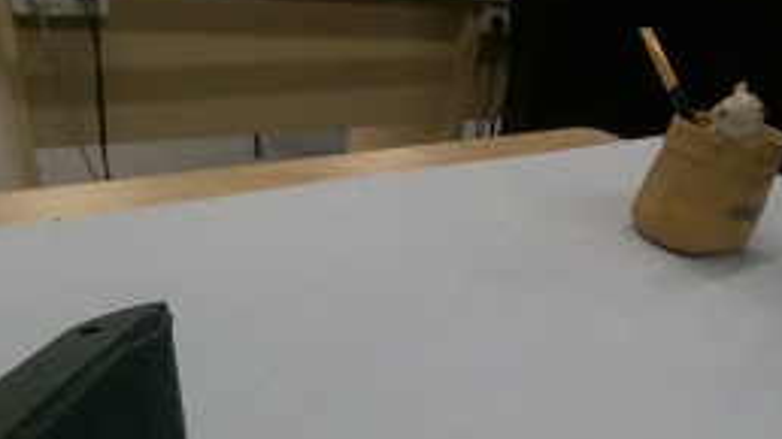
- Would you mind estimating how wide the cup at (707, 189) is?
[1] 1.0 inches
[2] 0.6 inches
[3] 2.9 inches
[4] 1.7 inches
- 3
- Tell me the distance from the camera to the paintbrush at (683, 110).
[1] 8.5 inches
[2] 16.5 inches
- 2
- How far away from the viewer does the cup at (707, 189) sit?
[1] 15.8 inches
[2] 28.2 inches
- 1
